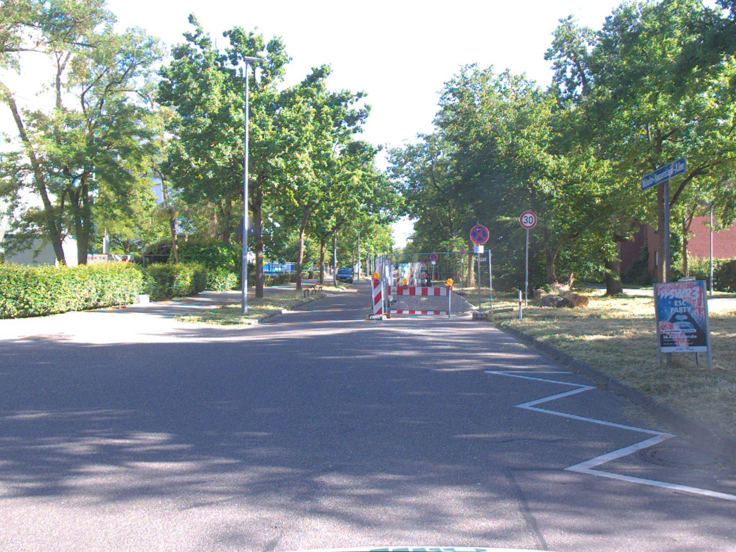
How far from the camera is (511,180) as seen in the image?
97.6 ft

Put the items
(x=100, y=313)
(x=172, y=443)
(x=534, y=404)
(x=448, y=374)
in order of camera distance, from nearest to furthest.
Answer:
(x=172, y=443), (x=534, y=404), (x=448, y=374), (x=100, y=313)

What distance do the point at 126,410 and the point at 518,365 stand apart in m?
6.29

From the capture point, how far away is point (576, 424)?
7.51m

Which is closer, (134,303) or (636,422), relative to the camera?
(636,422)

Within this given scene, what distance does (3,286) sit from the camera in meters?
22.0

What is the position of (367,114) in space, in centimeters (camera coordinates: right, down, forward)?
(-2, -676, 3250)

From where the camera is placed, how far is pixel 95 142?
35640mm

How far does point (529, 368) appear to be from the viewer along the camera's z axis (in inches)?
462

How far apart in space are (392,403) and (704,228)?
49391 millimetres

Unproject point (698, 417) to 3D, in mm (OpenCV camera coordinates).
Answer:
(3216, 1316, 7152)

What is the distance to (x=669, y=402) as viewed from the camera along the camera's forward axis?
8.02m

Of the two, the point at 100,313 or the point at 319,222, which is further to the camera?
the point at 319,222

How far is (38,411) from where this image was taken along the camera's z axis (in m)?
8.81

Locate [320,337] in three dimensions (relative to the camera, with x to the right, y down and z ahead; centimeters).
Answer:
(-111, 138, 1743)

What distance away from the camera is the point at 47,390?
1026 cm

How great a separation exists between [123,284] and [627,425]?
24709mm

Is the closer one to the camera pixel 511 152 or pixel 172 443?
pixel 172 443

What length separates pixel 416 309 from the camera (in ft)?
94.1

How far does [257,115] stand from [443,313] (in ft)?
40.6

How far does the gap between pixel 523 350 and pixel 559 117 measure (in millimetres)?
19474

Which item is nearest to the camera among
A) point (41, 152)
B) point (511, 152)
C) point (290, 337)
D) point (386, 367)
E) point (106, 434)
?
point (106, 434)

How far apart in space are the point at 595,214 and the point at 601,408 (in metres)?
23.9
